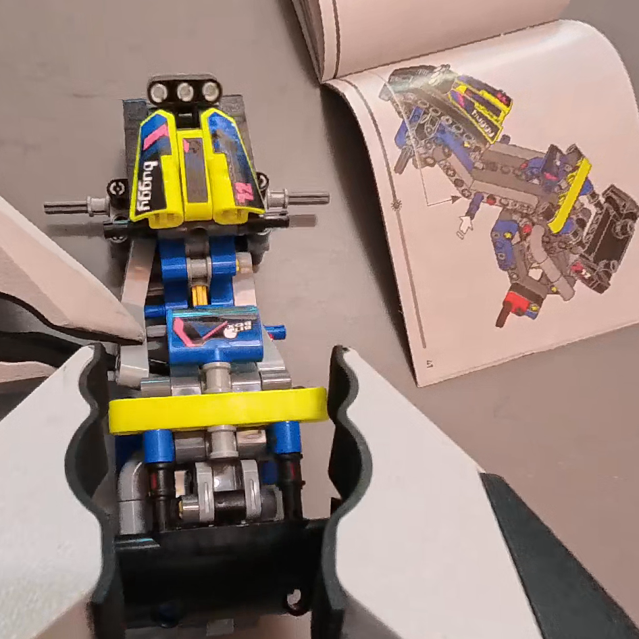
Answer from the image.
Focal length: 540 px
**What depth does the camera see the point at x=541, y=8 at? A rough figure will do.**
0.26 m

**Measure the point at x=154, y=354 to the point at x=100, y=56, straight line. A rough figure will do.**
0.14 m

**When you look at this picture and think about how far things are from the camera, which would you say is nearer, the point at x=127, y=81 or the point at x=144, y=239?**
The point at x=144, y=239

